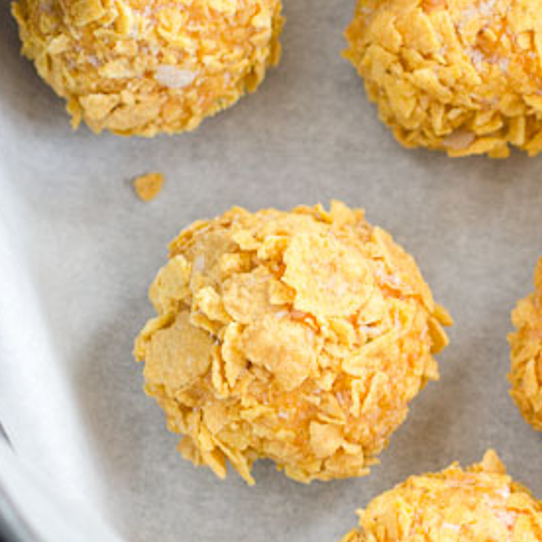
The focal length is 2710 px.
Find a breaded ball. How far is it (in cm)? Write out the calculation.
Position in the image: (287, 340)
Opposite edges: (134, 356), (448, 321)
Span in pixels = √((448 - 134)² + (356 - 321)²) = 316 px
Actual span ≈ 4.7 cm
Depth = focal length · actual span / span in pixels = 2710 · 4.7 / 316 = 40.3 cm
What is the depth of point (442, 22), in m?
0.409
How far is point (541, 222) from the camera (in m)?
0.428
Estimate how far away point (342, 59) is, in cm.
43.1
